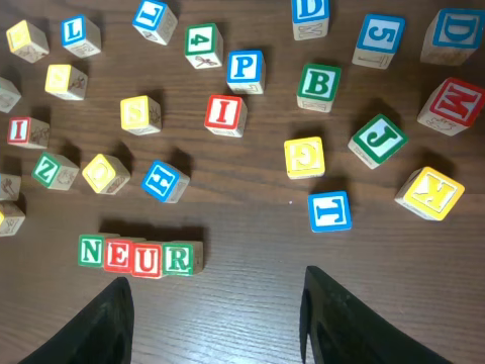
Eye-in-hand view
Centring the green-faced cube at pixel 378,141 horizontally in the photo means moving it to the left.
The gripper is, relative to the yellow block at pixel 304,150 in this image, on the left.
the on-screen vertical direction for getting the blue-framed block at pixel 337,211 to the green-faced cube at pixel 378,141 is up
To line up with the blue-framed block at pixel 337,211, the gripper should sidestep right.
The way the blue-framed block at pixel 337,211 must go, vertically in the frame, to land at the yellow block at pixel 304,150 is up.
